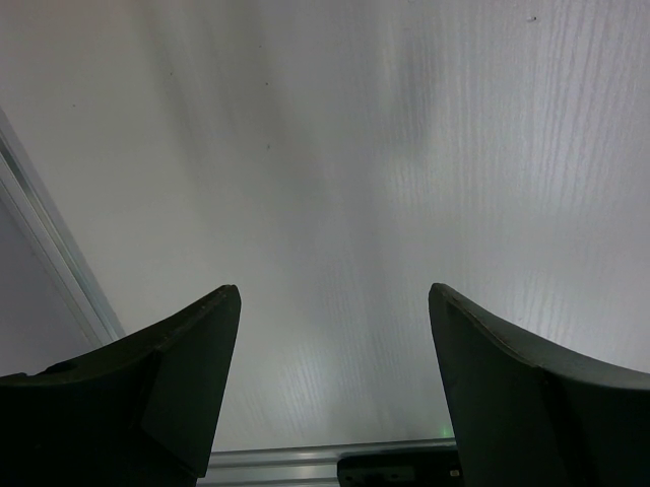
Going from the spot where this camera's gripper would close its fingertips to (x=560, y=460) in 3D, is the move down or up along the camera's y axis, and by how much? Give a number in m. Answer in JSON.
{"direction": "down", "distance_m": 0.016}

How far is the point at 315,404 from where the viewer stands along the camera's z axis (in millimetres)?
311

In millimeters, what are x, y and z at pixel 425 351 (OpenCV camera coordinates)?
(66, 75, 278)

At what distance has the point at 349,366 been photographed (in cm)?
28.9

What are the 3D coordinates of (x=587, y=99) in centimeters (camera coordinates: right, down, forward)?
(12.4, -7.0, 18.9)

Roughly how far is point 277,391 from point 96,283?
15.0 cm

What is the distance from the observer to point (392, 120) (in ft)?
0.650

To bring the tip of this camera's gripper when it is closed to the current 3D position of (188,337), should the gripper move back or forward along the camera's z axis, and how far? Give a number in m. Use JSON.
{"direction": "back", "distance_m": 0.050}

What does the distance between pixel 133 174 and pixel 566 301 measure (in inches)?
10.72

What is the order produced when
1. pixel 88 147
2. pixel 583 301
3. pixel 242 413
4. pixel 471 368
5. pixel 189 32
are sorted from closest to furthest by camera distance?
1. pixel 471 368
2. pixel 189 32
3. pixel 88 147
4. pixel 583 301
5. pixel 242 413

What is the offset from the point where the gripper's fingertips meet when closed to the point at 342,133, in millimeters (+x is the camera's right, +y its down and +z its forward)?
(5, -76, 53)

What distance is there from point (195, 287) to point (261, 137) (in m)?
0.112

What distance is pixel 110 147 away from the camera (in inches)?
8.36

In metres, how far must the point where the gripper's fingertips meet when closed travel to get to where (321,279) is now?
0.101

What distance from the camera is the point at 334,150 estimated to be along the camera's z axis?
20.8 centimetres

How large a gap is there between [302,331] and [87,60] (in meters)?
0.197

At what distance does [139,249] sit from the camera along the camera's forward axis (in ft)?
0.804

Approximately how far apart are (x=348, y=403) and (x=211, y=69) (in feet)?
0.824

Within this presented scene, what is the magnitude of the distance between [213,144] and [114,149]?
55 millimetres

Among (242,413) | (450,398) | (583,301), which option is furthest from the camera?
(242,413)

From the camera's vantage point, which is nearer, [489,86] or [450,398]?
[450,398]

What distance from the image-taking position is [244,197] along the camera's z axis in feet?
0.734

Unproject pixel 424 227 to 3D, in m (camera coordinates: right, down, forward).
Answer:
(0.054, -0.009, 0.228)

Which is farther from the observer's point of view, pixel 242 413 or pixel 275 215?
pixel 242 413

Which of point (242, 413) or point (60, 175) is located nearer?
point (60, 175)

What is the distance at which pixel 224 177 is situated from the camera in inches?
8.58

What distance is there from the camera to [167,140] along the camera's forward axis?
20.9 cm
